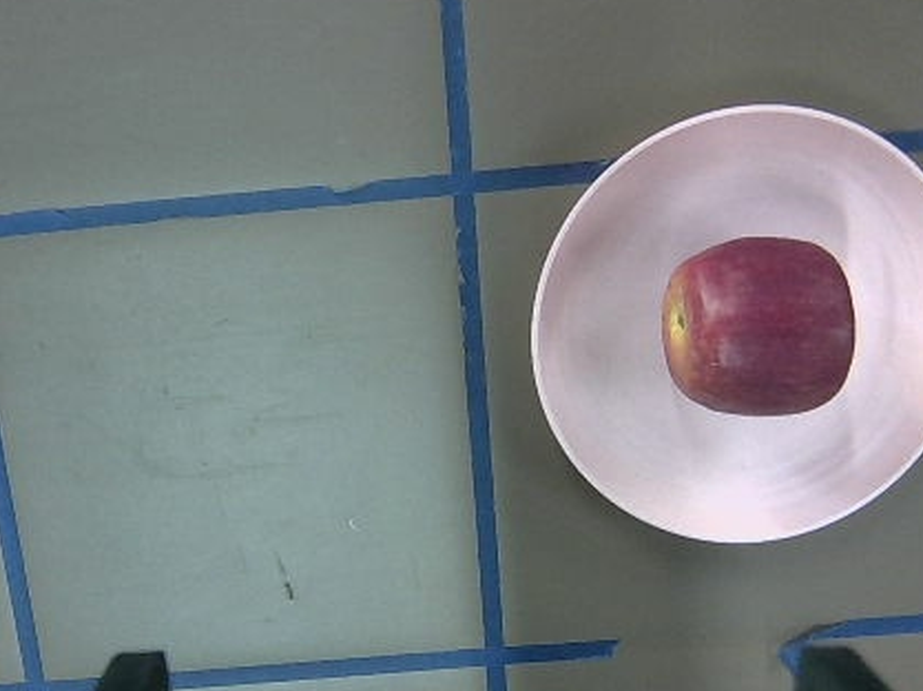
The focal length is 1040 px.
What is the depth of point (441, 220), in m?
0.478
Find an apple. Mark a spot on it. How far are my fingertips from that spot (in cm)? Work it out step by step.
Where the fingertips would meet: pixel (479, 675), depth ≈ 15.9 cm
Apple: pixel (758, 311), depth ≈ 40.9 cm
Forward = object depth − fingertip depth = 40.9 − 15.9 = 25.0 cm
Right of the fingertips ≈ 12.8 cm
Down from the fingertips ≈ -8.3 cm
Total distance = √(forward² + right² + down²) = √(25.0² + 12.8² + (-8.3)²) = 29.3 cm
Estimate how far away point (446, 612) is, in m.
0.522
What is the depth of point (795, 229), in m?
0.473
